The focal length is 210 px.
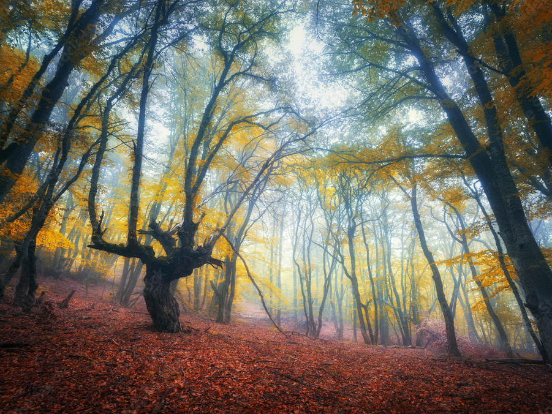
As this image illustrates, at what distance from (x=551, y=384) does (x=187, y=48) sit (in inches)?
508

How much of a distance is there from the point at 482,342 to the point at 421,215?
13596 millimetres

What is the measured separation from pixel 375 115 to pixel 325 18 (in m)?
4.38

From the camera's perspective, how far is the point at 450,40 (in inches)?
242

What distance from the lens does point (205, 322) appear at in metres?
10.5

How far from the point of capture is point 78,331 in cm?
532

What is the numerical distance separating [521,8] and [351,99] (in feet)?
25.9

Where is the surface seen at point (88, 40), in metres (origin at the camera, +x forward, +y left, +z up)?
(6.40, 5.31, 4.75)

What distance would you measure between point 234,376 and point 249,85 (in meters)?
10.8

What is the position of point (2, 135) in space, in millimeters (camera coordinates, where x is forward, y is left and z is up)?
(5478, 6516, 1718)

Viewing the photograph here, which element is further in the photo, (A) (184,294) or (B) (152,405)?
(A) (184,294)

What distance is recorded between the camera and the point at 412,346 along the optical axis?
11.7 meters

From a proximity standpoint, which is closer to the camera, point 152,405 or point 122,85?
point 152,405

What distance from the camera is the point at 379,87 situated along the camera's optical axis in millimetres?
8193

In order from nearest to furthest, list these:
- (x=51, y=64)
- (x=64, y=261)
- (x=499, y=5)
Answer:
(x=499, y=5) → (x=51, y=64) → (x=64, y=261)

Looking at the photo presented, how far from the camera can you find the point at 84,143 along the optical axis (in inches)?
245

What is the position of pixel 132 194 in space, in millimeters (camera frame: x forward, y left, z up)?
(5579, 3568, 312)

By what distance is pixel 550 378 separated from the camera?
4260mm

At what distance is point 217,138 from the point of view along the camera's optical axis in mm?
10472

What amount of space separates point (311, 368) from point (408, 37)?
33.8 feet

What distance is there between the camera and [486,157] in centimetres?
584

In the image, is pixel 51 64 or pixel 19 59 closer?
pixel 19 59

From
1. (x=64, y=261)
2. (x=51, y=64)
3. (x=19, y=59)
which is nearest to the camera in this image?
(x=19, y=59)
